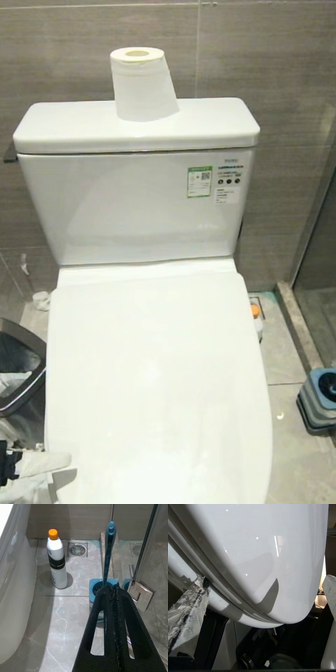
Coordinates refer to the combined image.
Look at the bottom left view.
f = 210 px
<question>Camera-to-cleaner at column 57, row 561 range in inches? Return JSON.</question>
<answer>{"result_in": 31}</answer>
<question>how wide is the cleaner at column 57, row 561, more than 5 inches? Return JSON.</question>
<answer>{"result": false}</answer>
